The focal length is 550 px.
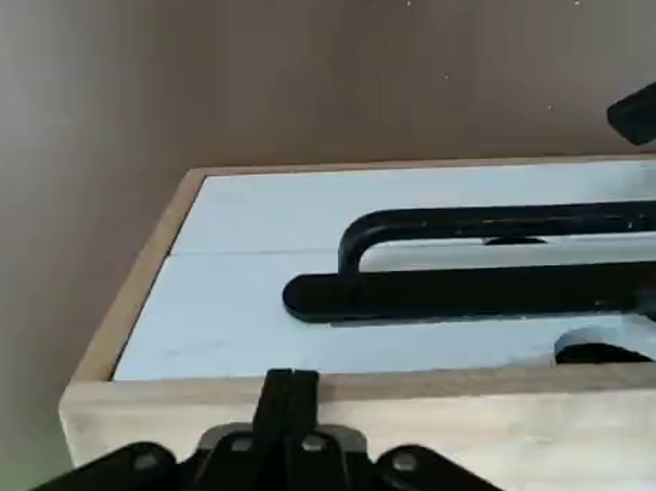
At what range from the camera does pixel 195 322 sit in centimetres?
19.7

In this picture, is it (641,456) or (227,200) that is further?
(227,200)

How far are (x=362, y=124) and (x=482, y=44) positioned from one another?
82 mm

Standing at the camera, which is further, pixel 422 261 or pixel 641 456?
pixel 422 261

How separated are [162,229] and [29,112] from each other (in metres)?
0.134

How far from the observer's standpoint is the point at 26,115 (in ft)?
1.062

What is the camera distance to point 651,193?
0.947ft

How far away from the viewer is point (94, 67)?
12.29 inches

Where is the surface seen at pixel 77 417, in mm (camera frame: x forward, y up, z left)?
(163, -51, 74)

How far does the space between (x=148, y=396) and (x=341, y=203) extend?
0.151 meters

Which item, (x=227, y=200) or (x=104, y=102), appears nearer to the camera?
(x=227, y=200)

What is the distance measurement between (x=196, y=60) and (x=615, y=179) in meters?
0.245

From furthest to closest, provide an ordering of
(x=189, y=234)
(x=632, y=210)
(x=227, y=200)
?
(x=227, y=200), (x=189, y=234), (x=632, y=210)

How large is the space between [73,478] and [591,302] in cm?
16.3

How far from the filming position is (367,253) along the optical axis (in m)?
0.216

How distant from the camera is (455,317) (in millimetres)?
190

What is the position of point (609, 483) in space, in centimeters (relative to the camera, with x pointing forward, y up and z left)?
(17.8, -7.6, -9.0)

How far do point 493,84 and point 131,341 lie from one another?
0.249m

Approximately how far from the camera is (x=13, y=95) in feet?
1.043

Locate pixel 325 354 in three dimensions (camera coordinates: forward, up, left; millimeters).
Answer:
(179, -35, 1)

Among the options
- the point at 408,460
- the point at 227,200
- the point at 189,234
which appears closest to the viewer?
the point at 408,460

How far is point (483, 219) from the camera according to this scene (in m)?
0.189

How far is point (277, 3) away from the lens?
0.299m
